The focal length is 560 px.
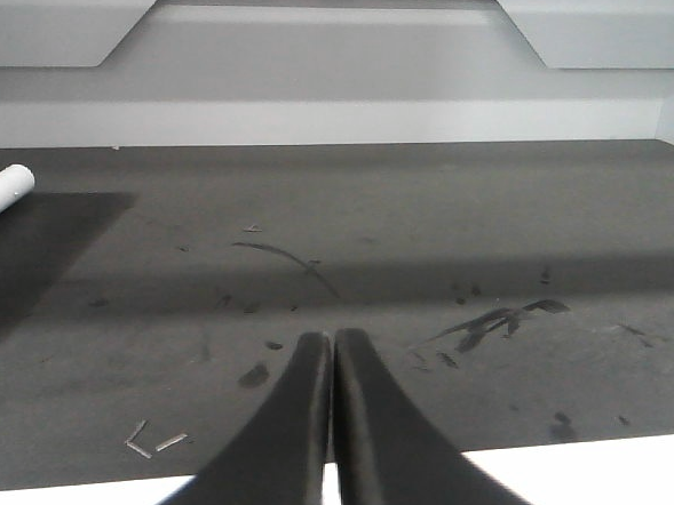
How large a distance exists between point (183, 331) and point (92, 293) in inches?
4.33

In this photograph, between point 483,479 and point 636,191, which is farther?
point 636,191

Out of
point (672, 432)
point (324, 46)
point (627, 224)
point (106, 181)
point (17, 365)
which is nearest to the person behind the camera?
point (672, 432)

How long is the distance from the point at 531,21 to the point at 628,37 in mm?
179

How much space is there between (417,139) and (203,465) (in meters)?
0.789

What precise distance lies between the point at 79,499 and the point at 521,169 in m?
0.750

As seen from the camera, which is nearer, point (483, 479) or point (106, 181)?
point (483, 479)

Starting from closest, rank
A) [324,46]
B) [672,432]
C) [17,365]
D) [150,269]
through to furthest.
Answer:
[672,432]
[17,365]
[150,269]
[324,46]

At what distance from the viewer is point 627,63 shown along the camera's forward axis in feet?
3.186

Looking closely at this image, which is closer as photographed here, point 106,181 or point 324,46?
point 106,181

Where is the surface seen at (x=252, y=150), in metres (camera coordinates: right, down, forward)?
(-0.142, -0.172, 0.939)

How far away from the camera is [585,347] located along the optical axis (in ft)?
1.417

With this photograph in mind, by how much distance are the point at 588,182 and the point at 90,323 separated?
680 mm

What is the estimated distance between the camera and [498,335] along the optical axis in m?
0.444

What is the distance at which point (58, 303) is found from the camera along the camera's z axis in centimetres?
47.5

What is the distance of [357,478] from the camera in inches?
2.86

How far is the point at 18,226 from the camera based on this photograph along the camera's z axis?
2.049 feet

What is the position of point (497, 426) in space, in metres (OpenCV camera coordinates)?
(0.098, 0.106, 0.353)

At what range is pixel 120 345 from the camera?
42.1 centimetres

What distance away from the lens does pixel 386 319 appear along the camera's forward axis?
46.3 centimetres

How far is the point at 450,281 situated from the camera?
20.67 inches

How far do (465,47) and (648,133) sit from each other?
412mm

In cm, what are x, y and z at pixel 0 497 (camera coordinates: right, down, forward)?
(-16.0, 11.7, 27.4)
